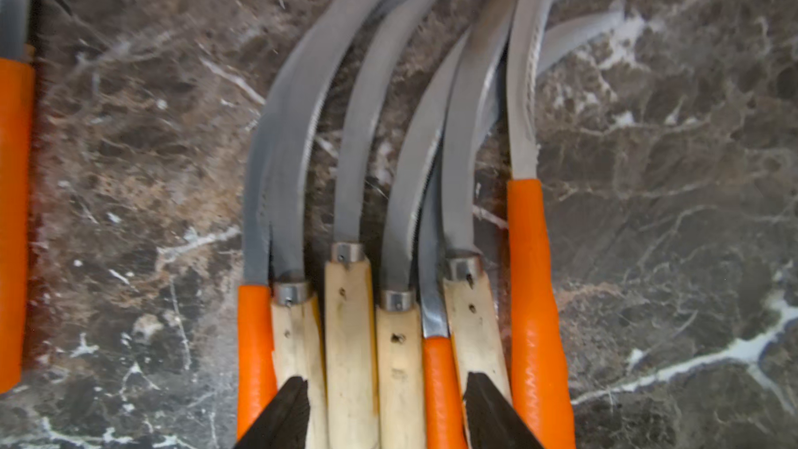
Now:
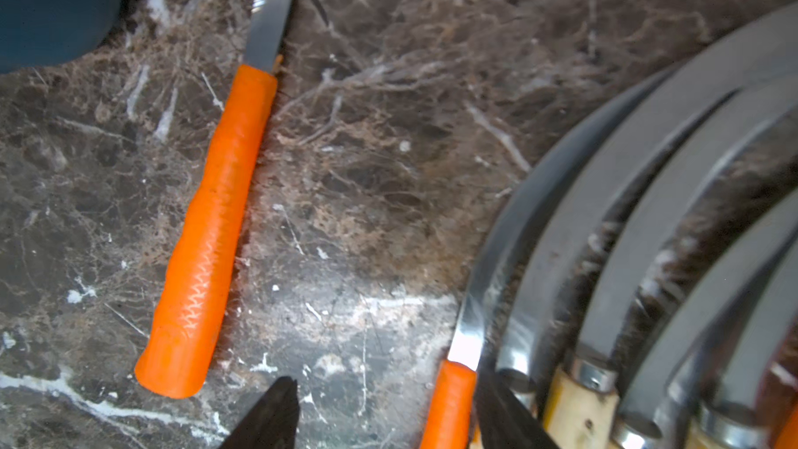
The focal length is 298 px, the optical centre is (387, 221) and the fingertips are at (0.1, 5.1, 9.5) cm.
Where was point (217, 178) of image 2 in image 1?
out of view
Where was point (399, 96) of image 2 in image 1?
[147, 63]
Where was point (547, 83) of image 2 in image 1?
[258, 32]
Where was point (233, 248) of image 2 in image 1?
[21, 230]
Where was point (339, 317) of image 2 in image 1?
[144, 275]
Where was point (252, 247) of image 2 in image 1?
[46, 229]
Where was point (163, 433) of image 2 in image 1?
out of view
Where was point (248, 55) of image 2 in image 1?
out of view
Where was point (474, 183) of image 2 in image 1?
[226, 122]
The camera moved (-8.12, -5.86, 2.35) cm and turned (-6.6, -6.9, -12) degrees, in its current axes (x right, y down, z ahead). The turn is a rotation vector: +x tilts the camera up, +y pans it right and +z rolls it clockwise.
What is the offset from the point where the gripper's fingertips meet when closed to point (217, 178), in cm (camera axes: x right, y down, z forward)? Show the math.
Same point in image 1: out of view, so can't triangulate
Estimated depth ≈ 11.9 cm
Right of the camera = (x − centre x) × depth ÷ focal length = (217 − 387) × 11.9 ÷ 298 = -6.8 cm
Down from the camera = (y − centre y) × depth ÷ focal length = (178 − 221) × 11.9 ÷ 298 = -1.7 cm
From the fingertips = (right, down, depth) − fingertips = (-6.8, -1.7, 11.9) − (0.1, 5.1, 9.5) = (-6.9, -6.8, 2.4) cm
Would the fingertips close on that exact spot? no
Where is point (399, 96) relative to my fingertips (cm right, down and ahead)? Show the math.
Same point in image 1: (147, 63)
Lens distortion: small
Corrected for the turn = (147, 63) rotated by (6.6, 6.9, 12) degrees = (225, -13)
Disparity in x = 225 − 399 = -174 px
Pixels from centre = 225 − 387 = -162 px
Depth = (focal length × move right − pixels from centre × move ahead) ÷ disparity = (298 × (-8.12) − (-162) × 2.35) ÷ (-174) = (-2419.76 − (-380.7)) ÷ (-174) = -2039.06 ÷ (-174) = 11.7 cm
Right of the camera ≈ 0.5 cm
Down from the camera ≈ -4.6 cm
From the fingertips = (right, down, depth) − fingertips = (0.5, -4.6, 11.7) − (0.1, 5.1, 9.5) = (0.4, -9.7, 2.2) cm
Would the fingertips close on that exact spot? no
